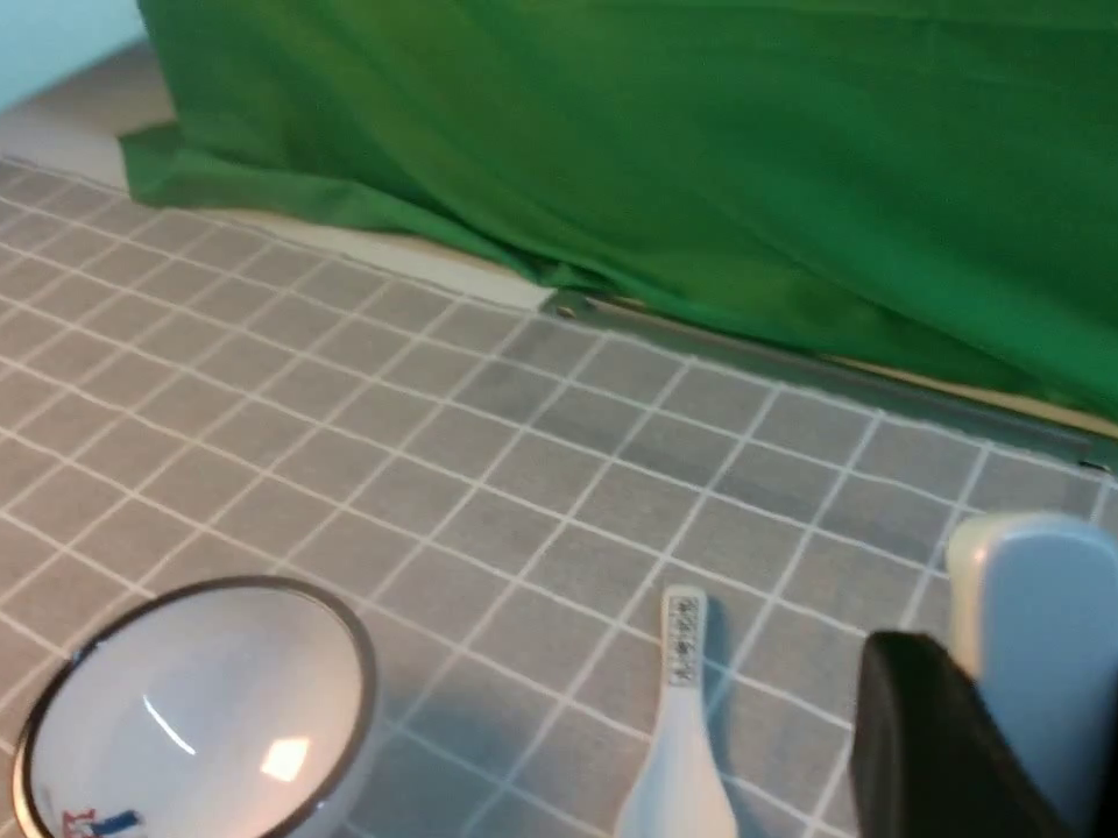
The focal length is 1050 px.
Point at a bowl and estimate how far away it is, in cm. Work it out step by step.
Position in the image: (199, 737)
Opposite edges: (34, 707), (375, 707)
Apparent span = 375 - 34 = 341 px
Physical span ≈ 11.3 cm
Depth = focal length × physical span / apparent span = 1050 × 11.3 / 341 = 34.8 cm
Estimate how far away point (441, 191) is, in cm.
60.9
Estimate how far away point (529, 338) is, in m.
0.55
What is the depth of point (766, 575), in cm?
42.2
